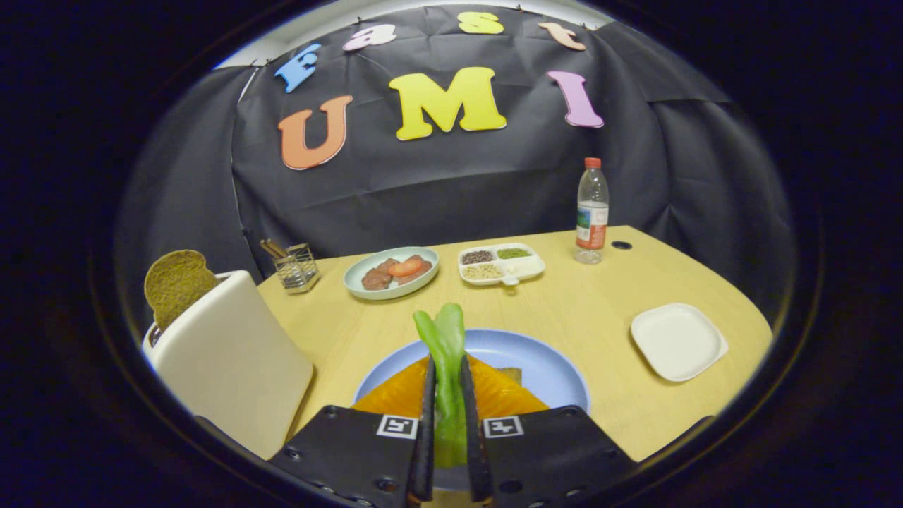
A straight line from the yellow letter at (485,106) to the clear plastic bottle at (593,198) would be 515 mm long.
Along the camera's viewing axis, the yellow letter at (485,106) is 567 mm out.
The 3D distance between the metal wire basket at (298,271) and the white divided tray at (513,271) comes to 449 mm.
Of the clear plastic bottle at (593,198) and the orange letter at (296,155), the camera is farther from the orange letter.
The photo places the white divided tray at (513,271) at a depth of 404 mm.
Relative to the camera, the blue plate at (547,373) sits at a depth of 176 mm.
